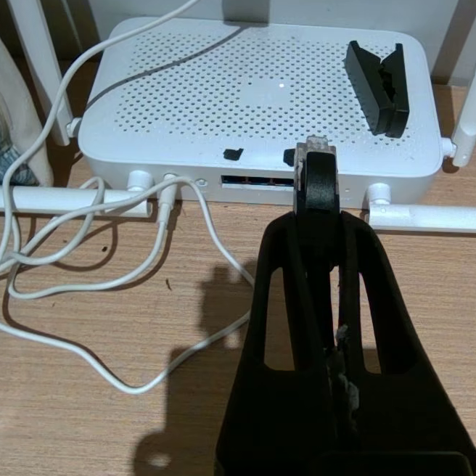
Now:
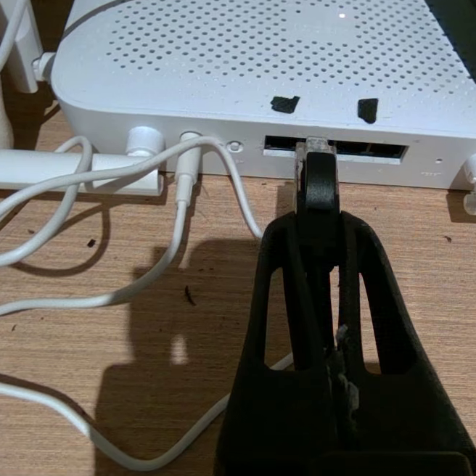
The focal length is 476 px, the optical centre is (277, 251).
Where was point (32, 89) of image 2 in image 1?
[65, 143]
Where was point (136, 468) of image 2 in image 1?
[129, 392]
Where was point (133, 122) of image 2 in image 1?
[132, 168]
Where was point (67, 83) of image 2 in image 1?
[88, 142]
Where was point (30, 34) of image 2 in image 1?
[64, 107]
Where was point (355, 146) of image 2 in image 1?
[287, 180]
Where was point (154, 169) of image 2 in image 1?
[144, 200]
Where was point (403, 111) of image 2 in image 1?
hidden
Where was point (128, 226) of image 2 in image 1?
[130, 237]
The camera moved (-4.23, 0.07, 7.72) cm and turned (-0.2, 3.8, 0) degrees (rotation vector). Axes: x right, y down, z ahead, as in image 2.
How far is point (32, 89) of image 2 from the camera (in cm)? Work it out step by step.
In image 1: (65, 143)
Lens distortion: small
With the camera's turn undone = (65, 143) rotated by (0.2, -3.8, 0) degrees = (26, 138)
Parallax in y = 138 - 89 = 49 px
Pixels from centre = 138 - 251 = -113 px
Depth = (focal length × move down - pixels from centre × move ahead) / parallax = (476 × 0.07 - (-113) × 7.72) / 49 = (33.32 - (-872.36)) / 49 = 905.68 / 49 = 18.5 cm
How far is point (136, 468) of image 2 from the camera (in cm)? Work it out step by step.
In image 1: (129, 392)
Lens distortion: small
With the camera's turn undone = (129, 392) rotated by (0.2, -3.8, 0) degrees = (94, 393)
Parallax in y = 393 - 468 = -75 px
Pixels from centre = 393 - 251 = 142 px
Depth = (focal length × move down - pixels from centre × move ahead) / parallax = (476 × 0.07 - 142 × 7.72) / (-75) = (33.32 - 1096.24) / (-75) = -1062.92 / (-75) = 14.2 cm
